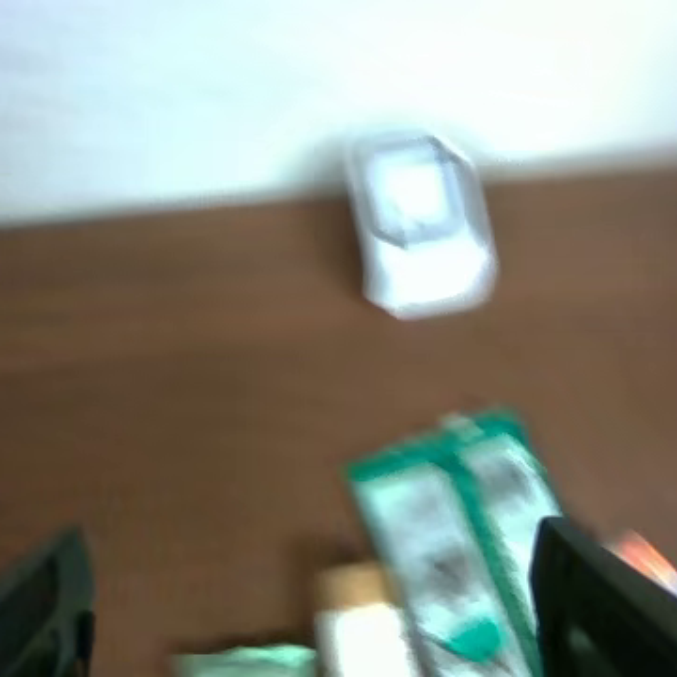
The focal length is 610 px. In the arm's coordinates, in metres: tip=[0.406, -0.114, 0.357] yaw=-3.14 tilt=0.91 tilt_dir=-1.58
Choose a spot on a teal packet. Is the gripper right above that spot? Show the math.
Teal packet: pixel (454, 489)
Where the gripper would land: (303, 616)
Error right in the image ≈ 0.109 m
Error up in the image ≈ 0.087 m
Image right, in the arm's axes = (cos(yaw), sin(yaw)) = (cos(-3.14), sin(-3.14)) = (-1.000, -0.002)
Image up, in the arm's axes = (-sin(yaw), cos(yaw)) = (0.002, -1.000)
Move = error right × image right + error up × image up = 0.109 × (-1.000, -0.002) + 0.087 × (0.002, -1.000) = (-0.109, -0.087) m
Target = tip + move = (0.406, -0.114) + (-0.109, -0.087) = (0.297, -0.201) m
Distance to move = √((-0.109)² + (-0.087)²) = 0.139 m
Lined up (within 0.02 m)? 0.139 ≥ 0.02, so no
